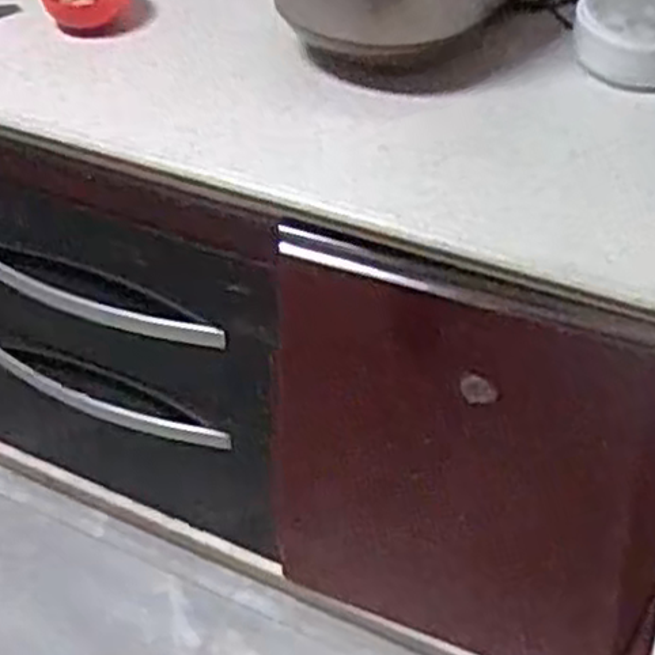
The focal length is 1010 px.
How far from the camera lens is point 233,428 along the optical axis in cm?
134.8

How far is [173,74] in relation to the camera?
114.2 cm

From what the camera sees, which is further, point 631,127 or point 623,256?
point 631,127

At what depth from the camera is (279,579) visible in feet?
5.01

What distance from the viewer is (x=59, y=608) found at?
1574mm

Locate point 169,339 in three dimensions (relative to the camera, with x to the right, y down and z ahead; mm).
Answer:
(-197, 14, 1251)

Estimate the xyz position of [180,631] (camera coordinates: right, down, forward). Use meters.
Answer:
(-0.223, 0.456, 1.530)

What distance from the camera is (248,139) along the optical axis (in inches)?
43.10

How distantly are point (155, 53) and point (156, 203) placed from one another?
0.20 metres

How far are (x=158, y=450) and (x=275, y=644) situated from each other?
1.095 ft

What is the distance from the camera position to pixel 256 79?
1.13 m

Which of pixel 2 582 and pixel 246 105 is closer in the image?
pixel 246 105

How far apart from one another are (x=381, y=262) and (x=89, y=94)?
387mm

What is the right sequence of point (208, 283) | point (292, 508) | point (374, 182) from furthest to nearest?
1. point (292, 508)
2. point (208, 283)
3. point (374, 182)

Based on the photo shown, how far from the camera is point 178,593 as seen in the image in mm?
1540

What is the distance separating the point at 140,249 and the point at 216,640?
654 millimetres

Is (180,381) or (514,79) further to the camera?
(180,381)

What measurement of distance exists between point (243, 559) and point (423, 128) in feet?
2.50

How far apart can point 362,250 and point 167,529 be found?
73.8 centimetres

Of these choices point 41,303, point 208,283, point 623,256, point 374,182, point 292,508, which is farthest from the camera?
point 292,508

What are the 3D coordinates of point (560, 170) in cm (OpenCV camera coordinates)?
(22.9, -15.6, 102.3)

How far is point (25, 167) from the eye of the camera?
3.767 ft

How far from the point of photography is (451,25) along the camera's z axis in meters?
1.18
